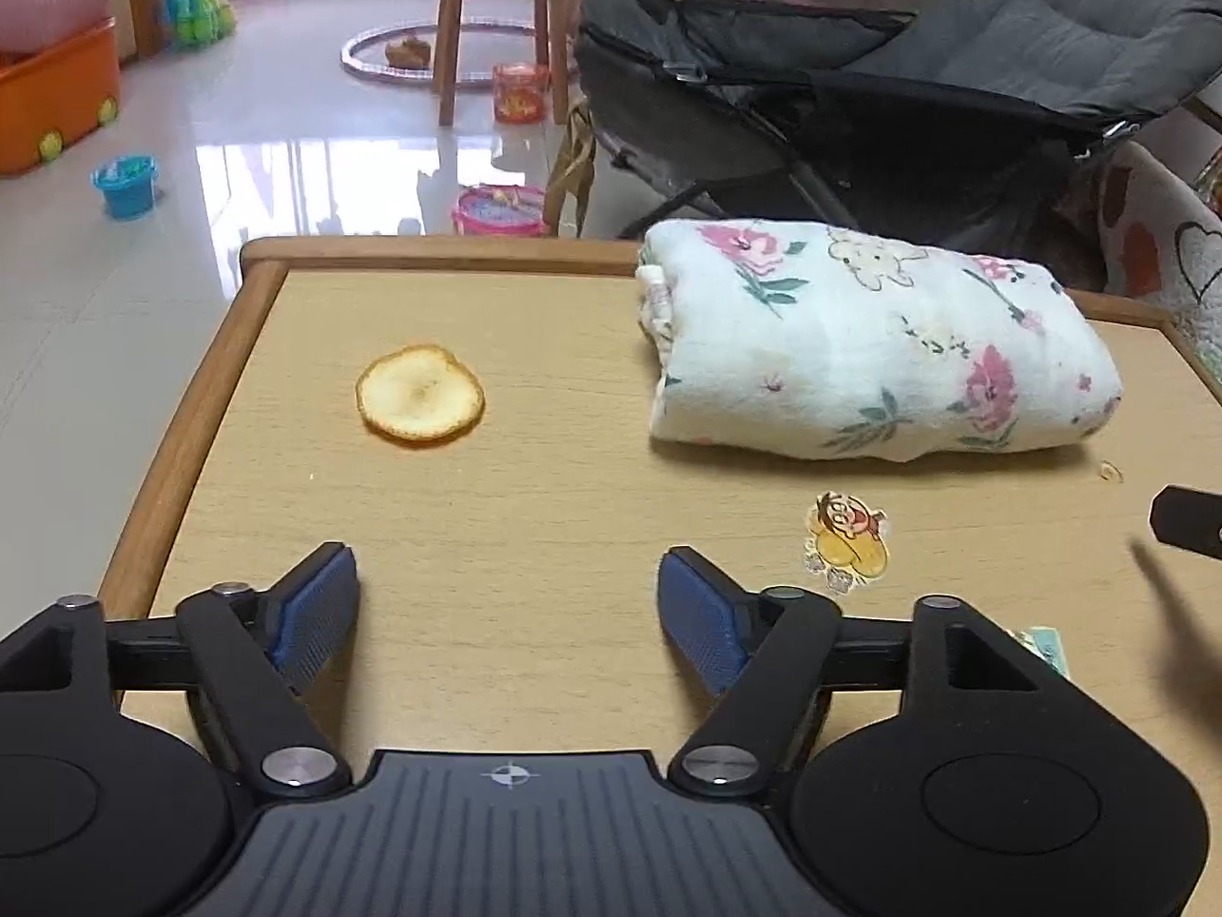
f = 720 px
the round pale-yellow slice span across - 4.4 centimetres.
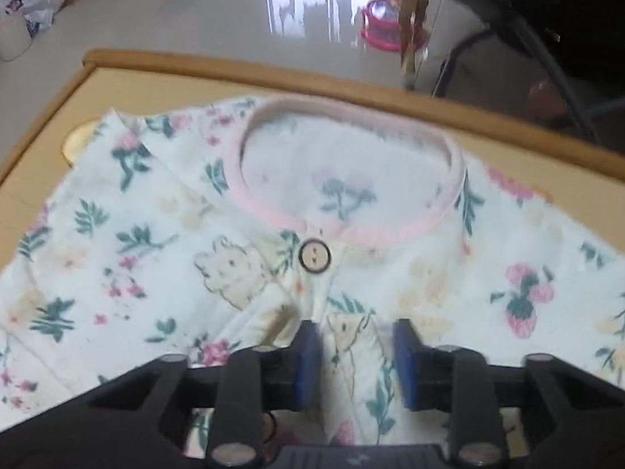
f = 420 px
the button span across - 1.6 centimetres.
